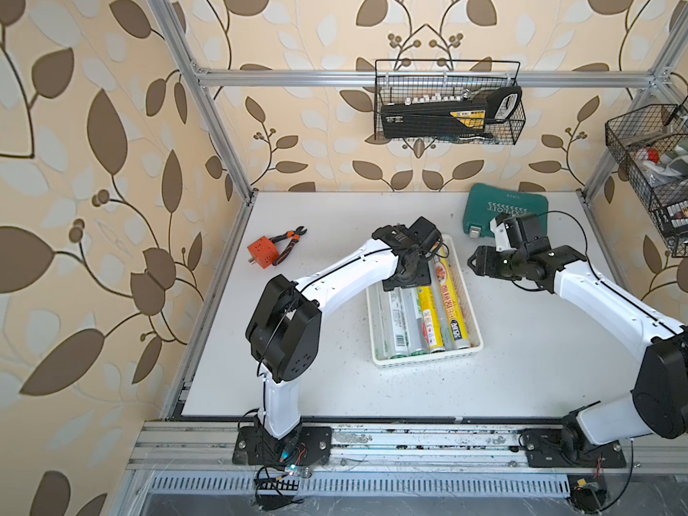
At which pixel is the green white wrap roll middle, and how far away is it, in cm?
(382, 330), 87.2 cm
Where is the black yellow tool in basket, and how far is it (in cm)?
(470, 113), 82.3 cm
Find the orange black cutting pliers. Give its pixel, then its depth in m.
(294, 236), 1.102 m
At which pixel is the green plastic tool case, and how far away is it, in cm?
(482, 204), 115.5 cm
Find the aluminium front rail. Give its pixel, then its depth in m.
(156, 448), 0.763 m
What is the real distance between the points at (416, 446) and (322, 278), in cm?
48.5
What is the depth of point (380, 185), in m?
1.235
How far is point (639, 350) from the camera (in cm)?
47.2
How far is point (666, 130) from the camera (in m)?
0.750
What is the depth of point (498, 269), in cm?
77.1
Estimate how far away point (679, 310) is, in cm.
88.0
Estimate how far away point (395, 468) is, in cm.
73.2
